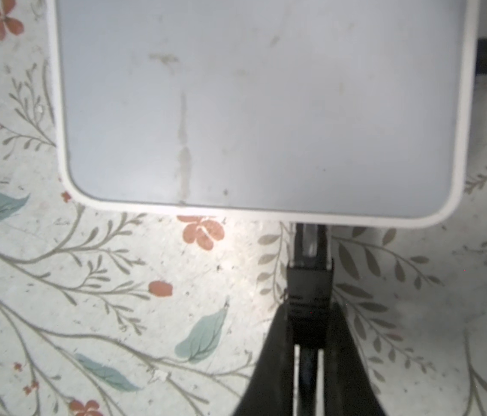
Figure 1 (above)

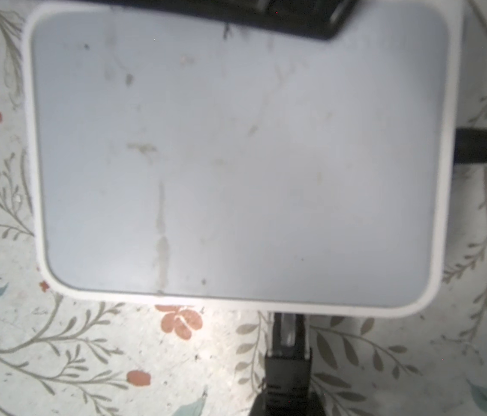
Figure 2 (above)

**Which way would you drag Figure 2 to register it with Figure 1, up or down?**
up

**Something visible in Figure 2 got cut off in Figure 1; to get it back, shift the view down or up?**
up

